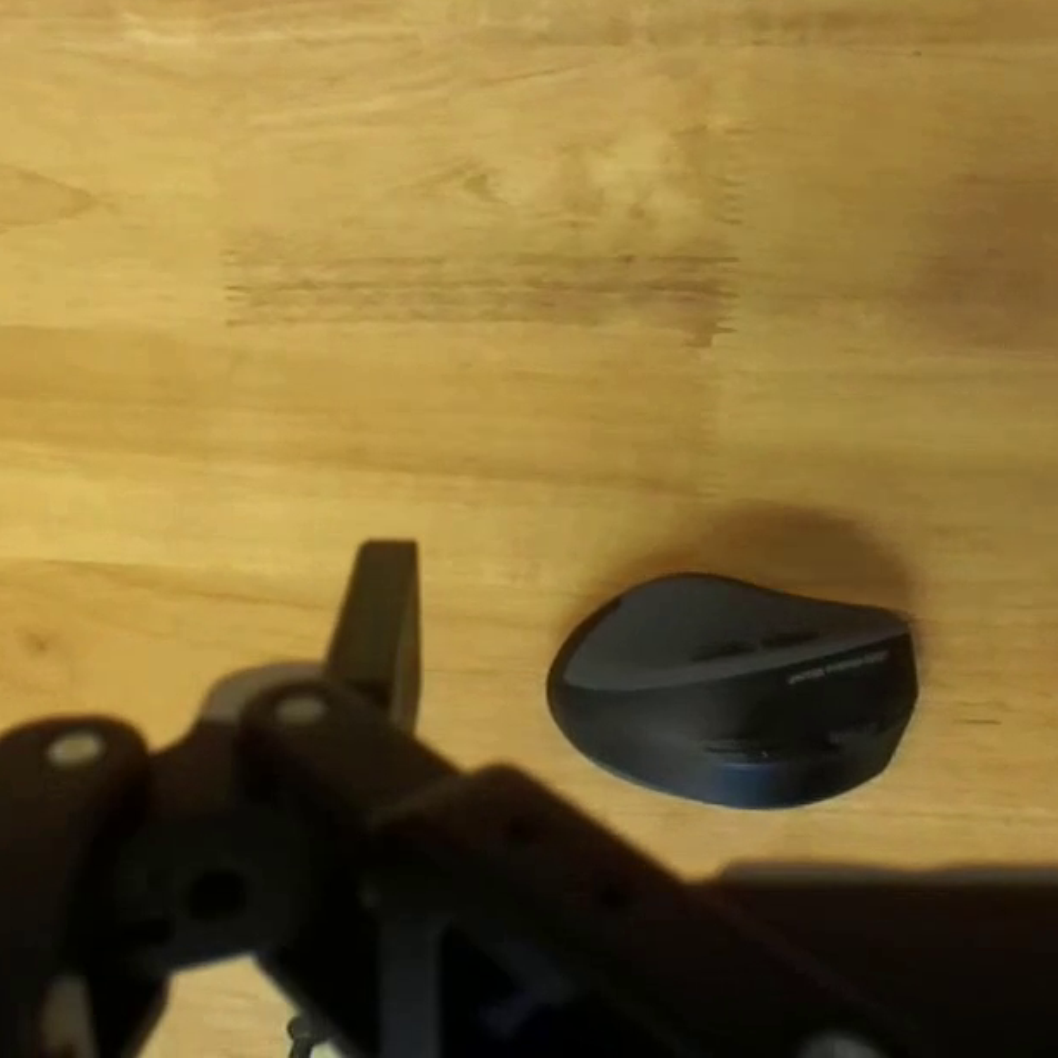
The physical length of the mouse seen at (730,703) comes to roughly 0.101 metres.
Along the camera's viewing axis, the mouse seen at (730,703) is 0.341 metres out.
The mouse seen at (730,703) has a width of 0.064 metres.
